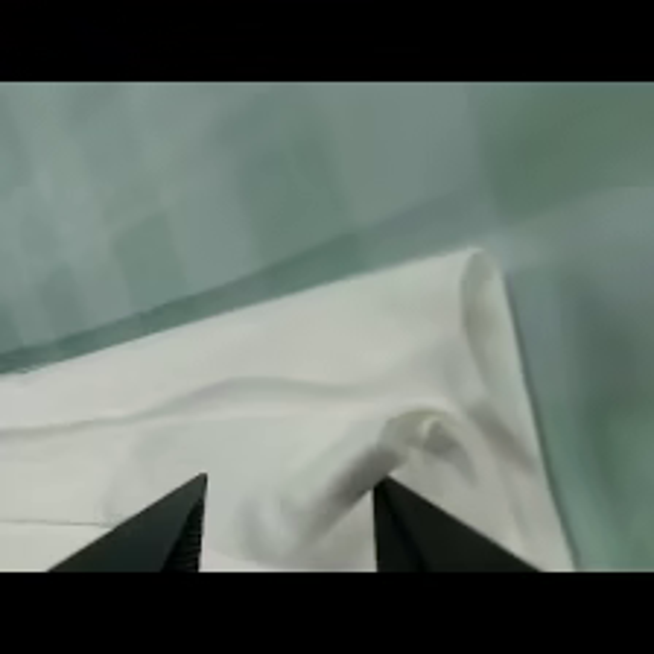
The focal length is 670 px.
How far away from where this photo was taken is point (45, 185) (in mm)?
290

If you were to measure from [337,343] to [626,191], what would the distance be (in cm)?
8.9

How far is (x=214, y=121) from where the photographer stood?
203 mm

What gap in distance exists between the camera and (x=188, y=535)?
0.546ft

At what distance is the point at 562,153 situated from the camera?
0.14 metres

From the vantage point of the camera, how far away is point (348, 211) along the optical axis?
0.587 feet

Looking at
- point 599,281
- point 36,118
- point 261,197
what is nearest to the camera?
point 599,281

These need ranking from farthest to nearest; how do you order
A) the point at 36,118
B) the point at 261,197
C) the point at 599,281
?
the point at 36,118
the point at 261,197
the point at 599,281

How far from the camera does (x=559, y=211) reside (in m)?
0.14

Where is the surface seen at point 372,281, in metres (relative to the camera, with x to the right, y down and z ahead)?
(0.024, -0.022, 0.181)

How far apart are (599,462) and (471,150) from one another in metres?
0.08

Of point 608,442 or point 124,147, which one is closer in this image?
point 608,442

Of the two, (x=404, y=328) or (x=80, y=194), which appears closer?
(x=404, y=328)

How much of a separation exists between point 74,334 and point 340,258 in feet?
0.57

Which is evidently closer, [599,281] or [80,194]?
[599,281]

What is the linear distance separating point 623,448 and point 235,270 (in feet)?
0.41

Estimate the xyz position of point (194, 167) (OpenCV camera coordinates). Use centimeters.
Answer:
(-2.9, -6.4, 21.7)

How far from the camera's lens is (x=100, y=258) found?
0.912 ft

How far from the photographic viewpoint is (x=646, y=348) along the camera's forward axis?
5.41 inches

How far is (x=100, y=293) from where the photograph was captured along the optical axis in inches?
11.33

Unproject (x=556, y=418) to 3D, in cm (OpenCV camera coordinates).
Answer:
(6.4, 1.3, 15.7)

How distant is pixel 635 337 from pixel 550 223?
0.03 meters

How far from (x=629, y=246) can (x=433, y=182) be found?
4.6cm
